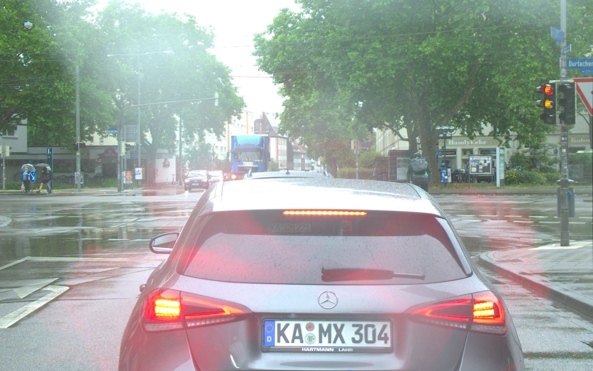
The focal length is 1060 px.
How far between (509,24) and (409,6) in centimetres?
617

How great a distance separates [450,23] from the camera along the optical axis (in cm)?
7168

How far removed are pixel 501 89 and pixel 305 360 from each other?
69.9 metres

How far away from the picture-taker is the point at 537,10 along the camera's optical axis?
59.1 metres

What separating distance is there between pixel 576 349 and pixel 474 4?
53.4 metres

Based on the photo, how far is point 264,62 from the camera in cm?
6844

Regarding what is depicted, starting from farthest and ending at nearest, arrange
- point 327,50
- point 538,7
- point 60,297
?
point 327,50 → point 538,7 → point 60,297

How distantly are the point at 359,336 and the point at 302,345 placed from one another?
0.23 m

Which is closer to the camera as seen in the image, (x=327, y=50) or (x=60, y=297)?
(x=60, y=297)

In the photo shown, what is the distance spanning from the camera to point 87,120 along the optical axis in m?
78.3

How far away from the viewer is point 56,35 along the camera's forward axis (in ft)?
262

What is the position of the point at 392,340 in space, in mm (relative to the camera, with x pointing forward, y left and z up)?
(4214, -389, -629)

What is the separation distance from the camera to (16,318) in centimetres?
1079

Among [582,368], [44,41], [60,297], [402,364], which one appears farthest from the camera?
[44,41]

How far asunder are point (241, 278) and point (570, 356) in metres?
5.31

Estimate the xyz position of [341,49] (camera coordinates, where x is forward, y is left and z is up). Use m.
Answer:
(61.42, -2.70, 7.59)

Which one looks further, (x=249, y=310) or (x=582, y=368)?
(x=582, y=368)

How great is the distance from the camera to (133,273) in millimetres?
4368

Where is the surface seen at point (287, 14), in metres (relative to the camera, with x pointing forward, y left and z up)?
(69.41, 0.46, 10.89)

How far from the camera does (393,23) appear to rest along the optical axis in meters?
71.0

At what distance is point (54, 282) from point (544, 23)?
165ft

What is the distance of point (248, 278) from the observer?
4.22 metres

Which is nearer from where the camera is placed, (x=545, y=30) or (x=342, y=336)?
(x=342, y=336)
